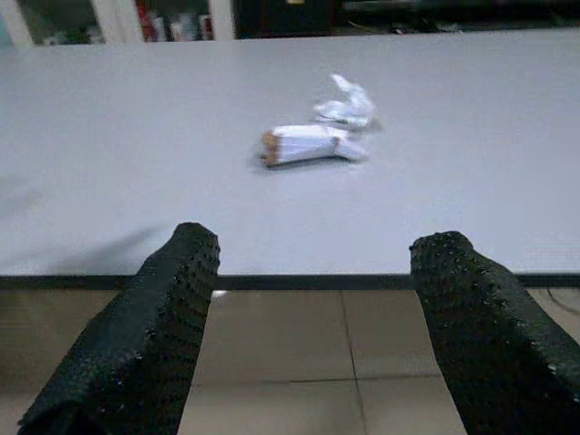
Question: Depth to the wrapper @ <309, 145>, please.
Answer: That's 330 millimetres.

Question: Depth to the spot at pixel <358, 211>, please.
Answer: That's 286 millimetres.

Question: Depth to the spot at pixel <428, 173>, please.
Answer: That's 324 millimetres.

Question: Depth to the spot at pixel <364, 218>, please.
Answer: That's 279 millimetres.

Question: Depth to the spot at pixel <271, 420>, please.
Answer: That's 801 millimetres.

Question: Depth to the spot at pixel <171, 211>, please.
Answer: That's 288 millimetres.

